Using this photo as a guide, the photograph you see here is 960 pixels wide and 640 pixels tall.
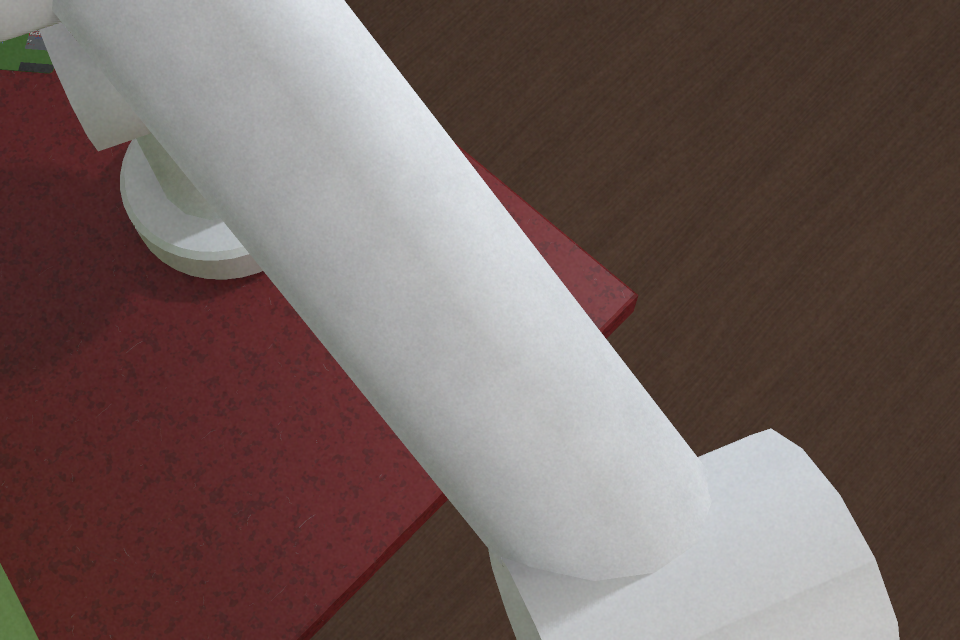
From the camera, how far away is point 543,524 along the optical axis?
342mm

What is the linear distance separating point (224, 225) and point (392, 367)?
0.386m

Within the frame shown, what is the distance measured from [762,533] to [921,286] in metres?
1.500

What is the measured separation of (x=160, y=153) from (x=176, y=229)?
0.073 metres

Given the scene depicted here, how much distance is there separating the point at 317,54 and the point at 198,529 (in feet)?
1.319

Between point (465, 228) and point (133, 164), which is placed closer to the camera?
point (465, 228)

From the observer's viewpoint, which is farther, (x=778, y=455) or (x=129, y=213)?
(x=129, y=213)

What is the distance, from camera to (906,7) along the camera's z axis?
6.318ft

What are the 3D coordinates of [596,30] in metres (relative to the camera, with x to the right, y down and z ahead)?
(0.194, -0.483, 1.909)

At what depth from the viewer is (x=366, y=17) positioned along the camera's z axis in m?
1.920

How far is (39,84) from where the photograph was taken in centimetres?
77.7

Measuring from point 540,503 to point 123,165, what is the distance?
470mm

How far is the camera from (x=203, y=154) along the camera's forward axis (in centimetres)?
33.2

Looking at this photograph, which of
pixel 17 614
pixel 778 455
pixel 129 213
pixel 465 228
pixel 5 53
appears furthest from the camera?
pixel 5 53

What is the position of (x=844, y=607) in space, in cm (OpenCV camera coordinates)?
(10.9, 8.6, 34.2)

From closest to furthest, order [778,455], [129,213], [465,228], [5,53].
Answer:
1. [465,228]
2. [778,455]
3. [129,213]
4. [5,53]

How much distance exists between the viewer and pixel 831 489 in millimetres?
354

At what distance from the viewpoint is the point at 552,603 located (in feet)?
1.119

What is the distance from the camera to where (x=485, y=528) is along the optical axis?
1.171ft

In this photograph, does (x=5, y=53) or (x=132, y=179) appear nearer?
(x=132, y=179)

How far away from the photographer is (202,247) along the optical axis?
68.9cm

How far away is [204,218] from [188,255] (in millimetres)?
25

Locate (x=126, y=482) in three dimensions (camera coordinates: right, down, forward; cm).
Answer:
(-20.7, 9.5, 66.9)
